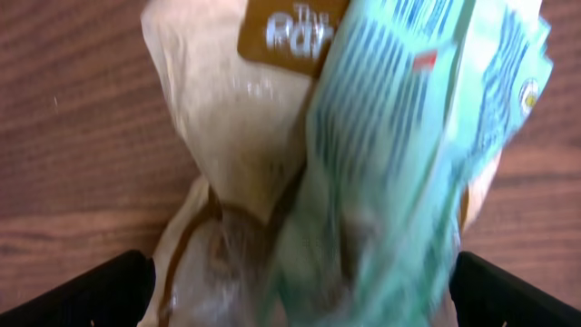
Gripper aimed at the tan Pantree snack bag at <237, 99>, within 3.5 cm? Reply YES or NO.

NO

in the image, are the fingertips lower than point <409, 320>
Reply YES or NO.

NO.

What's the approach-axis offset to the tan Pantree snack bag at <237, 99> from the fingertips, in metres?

Roughly 0.023 m ahead of the tips.

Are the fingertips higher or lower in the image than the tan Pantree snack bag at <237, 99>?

In the image, the fingertips appear lower than the tan Pantree snack bag at <237, 99>.

